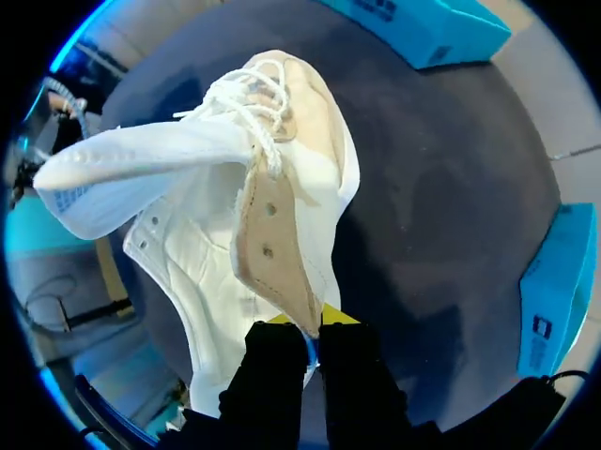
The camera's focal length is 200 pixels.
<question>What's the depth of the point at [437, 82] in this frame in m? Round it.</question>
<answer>0.20 m</answer>
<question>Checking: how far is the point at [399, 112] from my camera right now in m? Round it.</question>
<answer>0.21 m</answer>
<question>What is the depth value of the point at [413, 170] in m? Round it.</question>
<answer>0.21 m</answer>
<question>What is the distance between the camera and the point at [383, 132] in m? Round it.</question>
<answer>0.21 m</answer>
